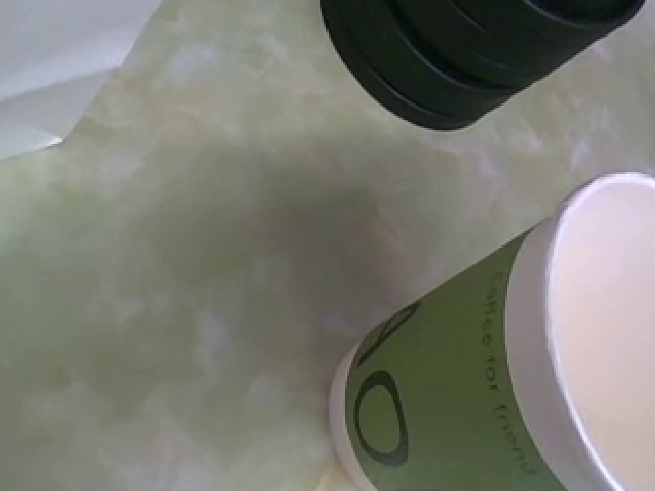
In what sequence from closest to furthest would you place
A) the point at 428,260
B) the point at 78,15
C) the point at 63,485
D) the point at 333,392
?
the point at 78,15 < the point at 63,485 < the point at 333,392 < the point at 428,260

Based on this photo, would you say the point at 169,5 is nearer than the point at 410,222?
Yes

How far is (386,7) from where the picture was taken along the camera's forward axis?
11.08 inches

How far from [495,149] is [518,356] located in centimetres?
18.5

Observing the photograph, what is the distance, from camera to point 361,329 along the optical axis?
27.0cm

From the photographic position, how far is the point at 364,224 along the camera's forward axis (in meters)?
0.286

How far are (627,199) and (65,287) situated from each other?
15.1 cm

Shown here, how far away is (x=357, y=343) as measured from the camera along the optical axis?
10.51 inches

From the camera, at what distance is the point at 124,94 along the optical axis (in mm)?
253

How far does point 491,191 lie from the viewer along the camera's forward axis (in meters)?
0.326

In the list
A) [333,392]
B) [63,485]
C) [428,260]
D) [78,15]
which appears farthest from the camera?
[428,260]

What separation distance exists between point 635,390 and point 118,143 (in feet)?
0.547

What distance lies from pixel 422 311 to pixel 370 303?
0.197 feet

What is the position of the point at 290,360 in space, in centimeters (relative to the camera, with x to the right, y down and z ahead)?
(-1.1, 3.6, 25.3)

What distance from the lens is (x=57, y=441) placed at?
0.209 meters

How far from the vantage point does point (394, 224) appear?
29.3cm

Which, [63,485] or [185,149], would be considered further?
[185,149]

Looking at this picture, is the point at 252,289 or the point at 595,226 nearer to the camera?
the point at 595,226

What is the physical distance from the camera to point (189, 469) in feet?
0.736

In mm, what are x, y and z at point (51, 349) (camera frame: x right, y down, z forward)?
(-73, 28, 216)

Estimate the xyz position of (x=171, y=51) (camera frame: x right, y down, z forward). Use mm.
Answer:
(-51, -63, 267)

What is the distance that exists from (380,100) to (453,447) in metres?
0.156

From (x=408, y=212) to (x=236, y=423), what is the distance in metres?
0.107
